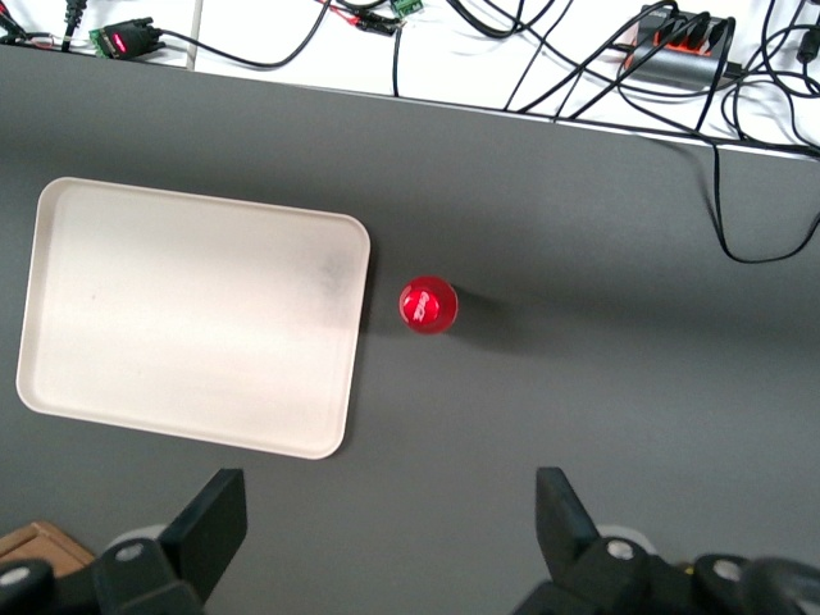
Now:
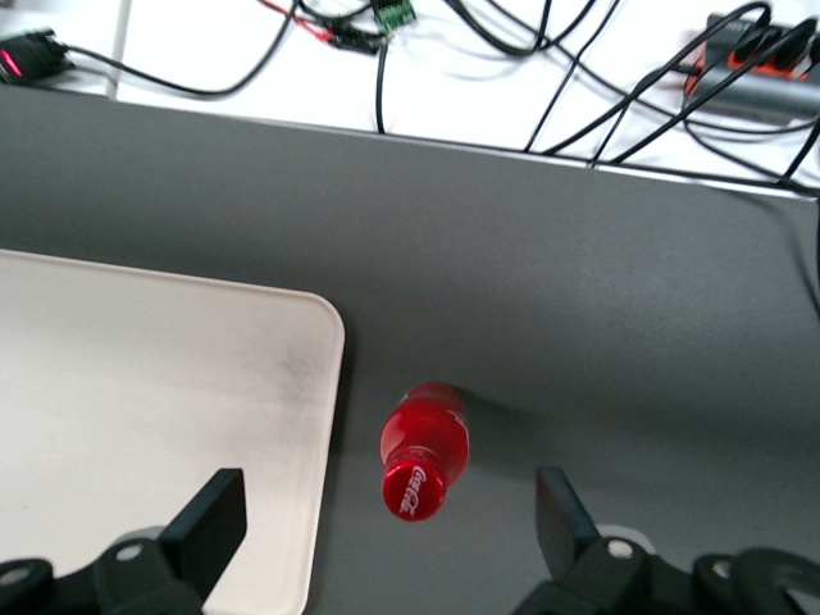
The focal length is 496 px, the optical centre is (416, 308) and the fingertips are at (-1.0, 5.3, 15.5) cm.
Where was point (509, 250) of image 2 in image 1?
[491, 184]
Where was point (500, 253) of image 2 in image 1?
[484, 186]
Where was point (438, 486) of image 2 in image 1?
[438, 307]
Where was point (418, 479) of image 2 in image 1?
[424, 299]
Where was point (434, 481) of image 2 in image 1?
[435, 303]
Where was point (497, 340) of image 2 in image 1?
[482, 250]
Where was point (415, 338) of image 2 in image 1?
[422, 249]
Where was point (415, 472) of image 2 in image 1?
[423, 295]
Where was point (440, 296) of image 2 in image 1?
[440, 218]
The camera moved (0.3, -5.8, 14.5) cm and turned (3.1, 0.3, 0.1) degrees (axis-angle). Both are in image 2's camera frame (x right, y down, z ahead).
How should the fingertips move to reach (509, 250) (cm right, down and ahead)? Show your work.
Same point in image 1: (491, 184)
Lens distortion: small
Corrected for the turn = (491, 184) rotated by (-3.1, -0.3, -0.1) degrees = (487, 212)
Shift in y = 212 - 250 = -38 px
Pixels from centre = 212 - 308 = -96 px
Depth = (focal length × move down - pixels from centre × move ahead) / shift = (496 × (-5.8) - (-96) × 14.5) / (-38) = (-2876.8 - (-1392)) / (-38) = -1484.8 / (-38) = 39.1 cm
Right of the camera = (x - centre x) × depth / focal length = (509 - 416) × 39.1 / 496 = 7.3 cm
Down from the camera = (y - centre y) × depth / focal length = (250 - 308) × 39.1 / 496 = -4.6 cm
From the fingertips = (right, down, depth) - fingertips = (7.3, -4.6, 39.1) - (-1.0, 5.3, 15.5) = (8.3, -9.9, 23.6) cm
Is that point where the fingertips would close? no
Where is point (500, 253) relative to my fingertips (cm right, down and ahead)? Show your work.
Same point in image 1: (484, 186)
Lens distortion: small
Corrected for the turn = (484, 186) rotated by (-3.1, -0.3, -0.1) degrees = (480, 214)
Shift in y = 214 - 253 = -39 px
Pixels from centre = 214 - 308 = -94 px
Depth = (focal length × move down - pixels from centre × move ahead) / shift = (496 × (-5.8) - (-94) × 14.5) / (-39) = (-2876.8 - (-1363)) / (-39) = -1513.8 / (-39) = 38.8 cm
Right of the camera = (x - centre x) × depth / focal length = (500 - 416) × 38.8 / 496 = 6.6 cm
Down from the camera = (y - centre y) × depth / focal length = (253 - 308) × 38.8 / 496 = -4.3 cm
From the fingertips = (right, down, depth) - fingertips = (6.6, -4.3, 38.8) - (-1.0, 5.3, 15.5) = (7.6, -9.6, 23.3) cm
Is that point where the fingertips would close? no
